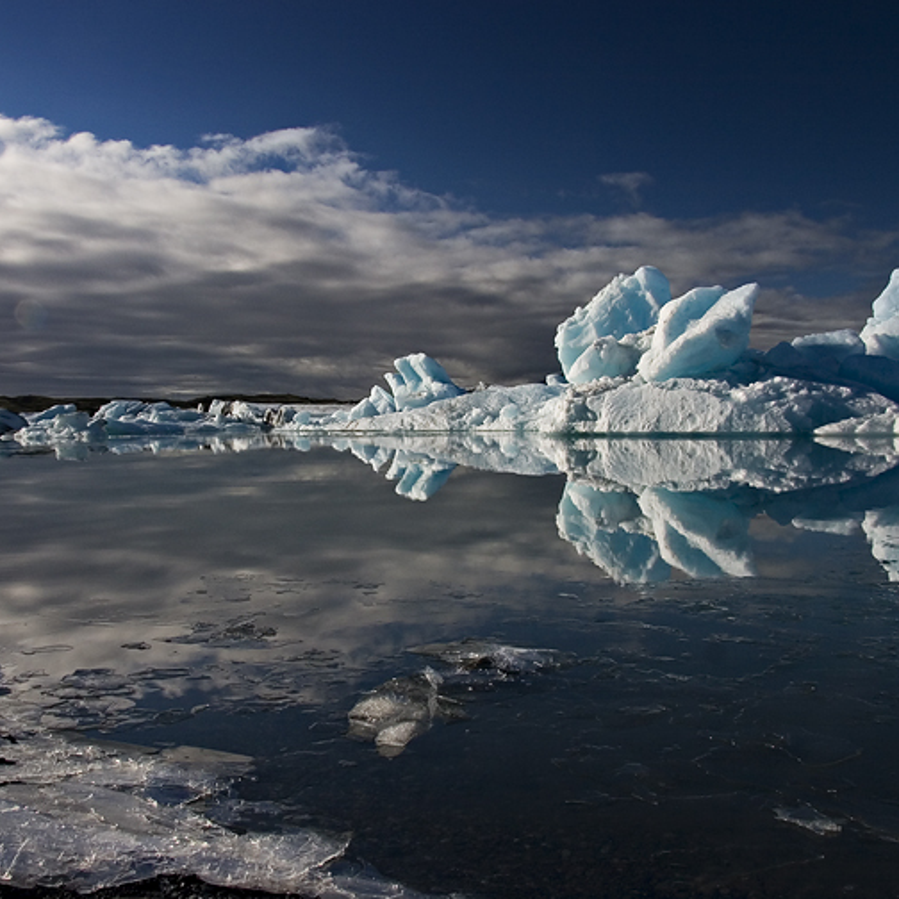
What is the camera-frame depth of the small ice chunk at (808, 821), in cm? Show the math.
Edges: (775, 808), (841, 832)
Actual span across the line of sight ≈ 23.5 cm
Span in the image = sqrt((841 - 775)^2 + (832 - 808)^2) = 70 px
Focal length ≈ 790 px
Depth = focal length * actual span / span in the image = 790 * 23.5 / 70 = 265.2 cm
